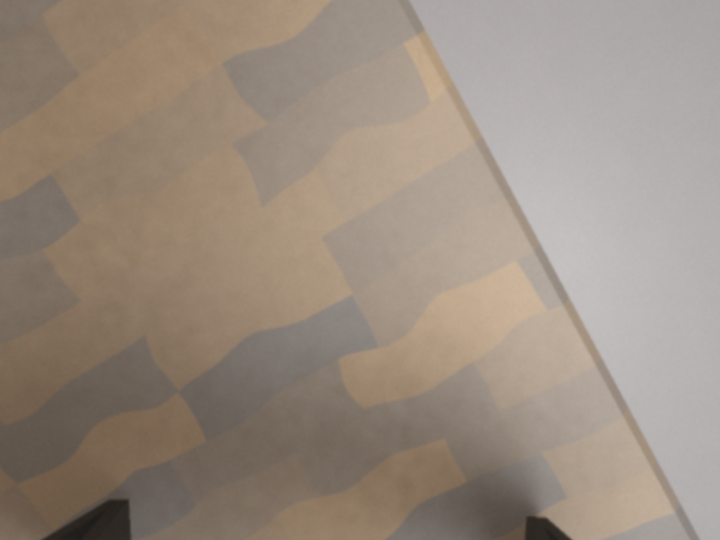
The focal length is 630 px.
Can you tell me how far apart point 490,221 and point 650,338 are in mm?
922

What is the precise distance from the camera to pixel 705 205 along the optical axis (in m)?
0.898

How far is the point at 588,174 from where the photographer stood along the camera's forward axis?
896 mm

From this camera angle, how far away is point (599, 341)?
0.938 meters

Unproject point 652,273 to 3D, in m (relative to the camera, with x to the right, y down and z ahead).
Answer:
(0.428, 0.005, 0.918)

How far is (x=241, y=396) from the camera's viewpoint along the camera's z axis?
0.406 ft

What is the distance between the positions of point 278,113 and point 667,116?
0.905 metres

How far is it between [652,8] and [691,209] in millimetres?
286

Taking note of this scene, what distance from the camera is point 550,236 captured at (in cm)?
91.4

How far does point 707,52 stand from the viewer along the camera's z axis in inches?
33.94

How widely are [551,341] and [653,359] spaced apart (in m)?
0.922

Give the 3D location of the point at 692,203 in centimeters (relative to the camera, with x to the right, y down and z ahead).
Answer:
(47.7, -9.5, 89.8)

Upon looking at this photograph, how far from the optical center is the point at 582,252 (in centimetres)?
91.6

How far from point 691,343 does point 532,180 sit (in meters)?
0.344

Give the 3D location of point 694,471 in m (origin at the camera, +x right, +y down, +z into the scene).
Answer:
(0.515, 0.310, 0.968)

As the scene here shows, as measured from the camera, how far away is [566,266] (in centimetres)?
92.0

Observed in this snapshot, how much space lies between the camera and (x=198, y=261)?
0.119m

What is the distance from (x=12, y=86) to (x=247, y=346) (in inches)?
2.50
